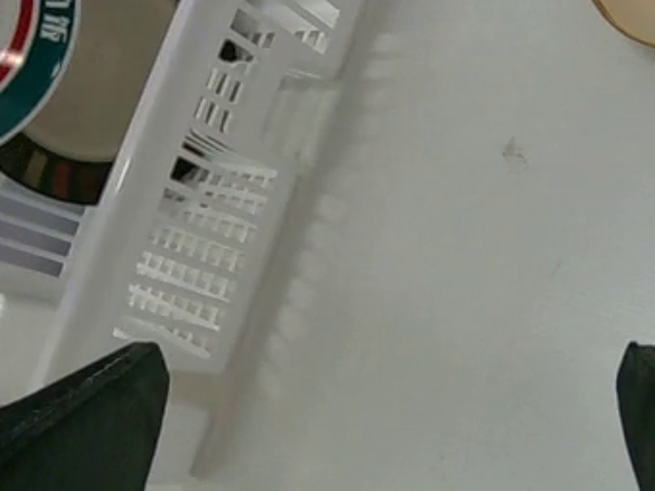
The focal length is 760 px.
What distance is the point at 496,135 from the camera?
43.1 cm

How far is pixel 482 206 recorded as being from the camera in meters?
0.422

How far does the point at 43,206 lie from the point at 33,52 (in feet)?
0.938

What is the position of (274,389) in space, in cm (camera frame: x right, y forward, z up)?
(-3.4, 50.0, -9.5)

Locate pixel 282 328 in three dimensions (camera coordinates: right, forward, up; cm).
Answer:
(-2.9, 51.4, -5.6)

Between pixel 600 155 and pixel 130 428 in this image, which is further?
pixel 600 155

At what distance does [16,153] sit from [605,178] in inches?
15.57

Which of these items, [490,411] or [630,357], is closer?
[630,357]

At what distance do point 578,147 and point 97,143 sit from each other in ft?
1.197

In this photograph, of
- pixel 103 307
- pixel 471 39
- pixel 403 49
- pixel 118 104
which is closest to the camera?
pixel 103 307

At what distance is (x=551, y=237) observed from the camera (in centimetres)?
38.2

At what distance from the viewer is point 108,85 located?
0.591 metres

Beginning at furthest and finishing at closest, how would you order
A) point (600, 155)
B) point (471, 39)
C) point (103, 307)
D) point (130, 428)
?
1. point (471, 39)
2. point (103, 307)
3. point (600, 155)
4. point (130, 428)

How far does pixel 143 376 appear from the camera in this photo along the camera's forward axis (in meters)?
0.140

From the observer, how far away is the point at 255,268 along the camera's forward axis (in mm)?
525

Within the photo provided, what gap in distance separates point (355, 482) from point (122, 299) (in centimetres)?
16.9

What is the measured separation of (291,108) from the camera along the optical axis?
22.87 inches

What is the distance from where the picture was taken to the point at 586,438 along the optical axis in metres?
0.336

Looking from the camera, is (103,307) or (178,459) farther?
(178,459)

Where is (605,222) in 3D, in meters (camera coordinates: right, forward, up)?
(0.137, 0.363, 0.011)

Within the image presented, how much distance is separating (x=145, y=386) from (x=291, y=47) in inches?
15.44

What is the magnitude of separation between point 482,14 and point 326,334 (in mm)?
223

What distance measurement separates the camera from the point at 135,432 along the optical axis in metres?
0.137
